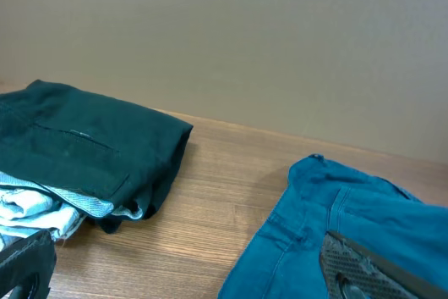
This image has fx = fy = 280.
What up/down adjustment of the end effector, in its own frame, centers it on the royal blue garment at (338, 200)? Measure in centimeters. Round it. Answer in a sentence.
The gripper should go 17cm down.
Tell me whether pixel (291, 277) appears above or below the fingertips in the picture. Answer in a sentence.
In the picture, pixel (291, 277) is below the fingertips.
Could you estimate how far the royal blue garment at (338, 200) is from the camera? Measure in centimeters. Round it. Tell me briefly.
40cm.
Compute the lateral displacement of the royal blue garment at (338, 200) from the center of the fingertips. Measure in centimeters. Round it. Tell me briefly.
22cm right, roughly.
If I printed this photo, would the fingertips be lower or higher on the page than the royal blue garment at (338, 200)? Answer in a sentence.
In the photo, the fingertips appear lower than the royal blue garment at (338, 200).
